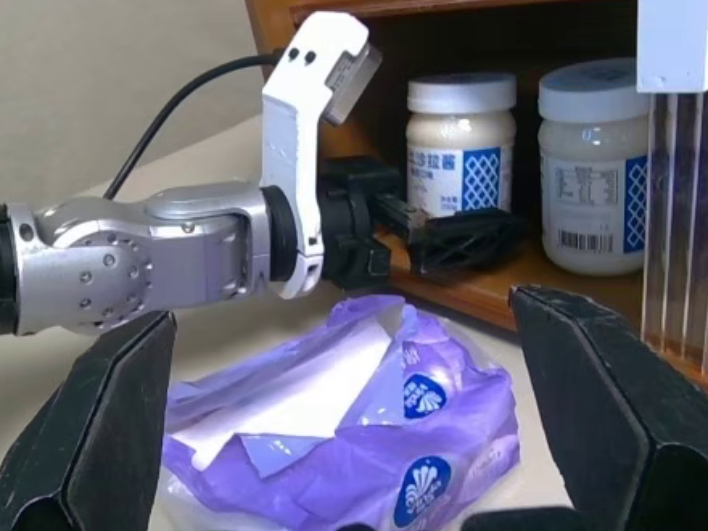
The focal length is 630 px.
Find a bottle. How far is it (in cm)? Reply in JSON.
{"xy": [594, 134], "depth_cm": 28.2}
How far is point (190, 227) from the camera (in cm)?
26.8
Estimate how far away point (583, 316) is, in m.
0.09
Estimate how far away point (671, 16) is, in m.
0.18
